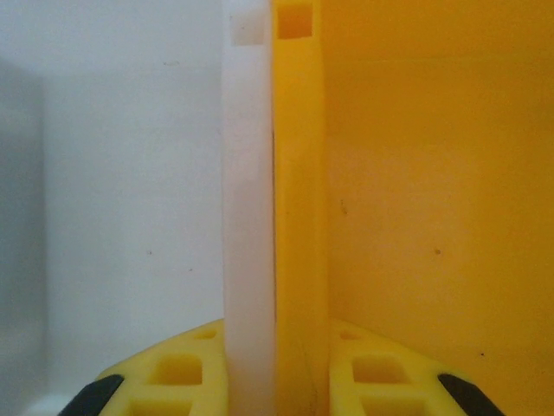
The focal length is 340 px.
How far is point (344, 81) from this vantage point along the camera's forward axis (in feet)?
0.433

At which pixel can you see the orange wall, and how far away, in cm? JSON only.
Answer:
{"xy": [299, 217], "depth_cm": 6.7}

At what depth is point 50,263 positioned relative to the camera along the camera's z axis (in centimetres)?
15.4

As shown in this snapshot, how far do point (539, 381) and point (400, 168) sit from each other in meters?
0.093

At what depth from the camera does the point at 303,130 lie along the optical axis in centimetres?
6.7

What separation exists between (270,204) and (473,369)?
0.374 feet

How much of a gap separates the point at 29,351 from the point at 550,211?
22.5 cm

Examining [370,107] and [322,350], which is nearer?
[322,350]

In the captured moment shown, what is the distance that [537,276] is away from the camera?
12.4cm

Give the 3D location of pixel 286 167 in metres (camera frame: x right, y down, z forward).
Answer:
(0.003, -0.008, 0.067)

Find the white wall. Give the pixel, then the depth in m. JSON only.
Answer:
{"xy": [247, 217], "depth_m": 0.069}

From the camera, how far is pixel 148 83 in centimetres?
15.2

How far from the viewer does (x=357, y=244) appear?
13.2 cm

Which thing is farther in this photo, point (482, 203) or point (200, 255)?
point (200, 255)

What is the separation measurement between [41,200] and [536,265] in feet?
0.679

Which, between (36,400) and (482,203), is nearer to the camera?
(482,203)

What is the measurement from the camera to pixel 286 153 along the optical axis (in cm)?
6.7

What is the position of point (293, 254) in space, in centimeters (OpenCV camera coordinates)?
(0.4, 0.9, 6.7)

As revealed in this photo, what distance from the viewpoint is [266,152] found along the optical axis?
0.069 m
